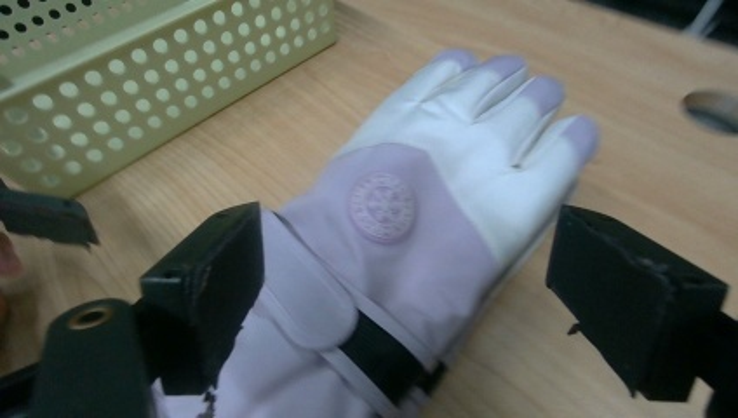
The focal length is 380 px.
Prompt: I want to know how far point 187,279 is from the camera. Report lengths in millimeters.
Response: 64 mm.

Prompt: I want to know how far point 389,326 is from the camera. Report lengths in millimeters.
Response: 132 mm.

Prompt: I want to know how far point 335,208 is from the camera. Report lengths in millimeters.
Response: 158 mm.

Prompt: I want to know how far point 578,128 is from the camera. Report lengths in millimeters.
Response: 184 mm.

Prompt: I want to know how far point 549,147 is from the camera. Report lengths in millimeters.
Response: 175 mm.

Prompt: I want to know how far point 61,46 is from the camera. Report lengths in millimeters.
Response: 365 mm.

